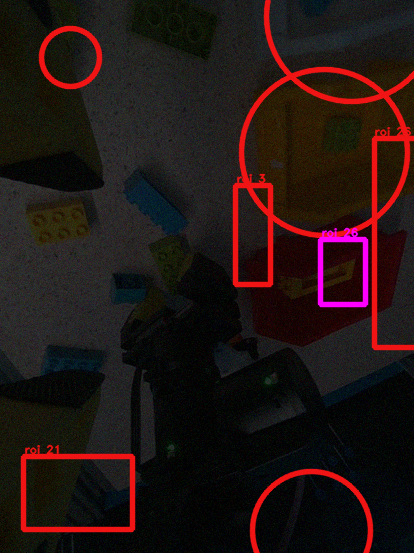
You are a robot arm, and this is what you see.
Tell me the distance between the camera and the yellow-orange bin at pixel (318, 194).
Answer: 14.0 inches.
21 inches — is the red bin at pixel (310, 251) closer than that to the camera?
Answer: Yes.
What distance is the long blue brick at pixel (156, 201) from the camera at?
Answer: 12.0 inches.
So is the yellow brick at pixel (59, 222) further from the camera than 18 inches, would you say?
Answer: No.
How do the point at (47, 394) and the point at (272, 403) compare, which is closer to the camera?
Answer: The point at (47, 394).
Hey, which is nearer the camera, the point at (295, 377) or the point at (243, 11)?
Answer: The point at (295, 377).
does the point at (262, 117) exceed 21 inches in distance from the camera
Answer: No.
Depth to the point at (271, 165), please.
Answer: 12.6 inches.
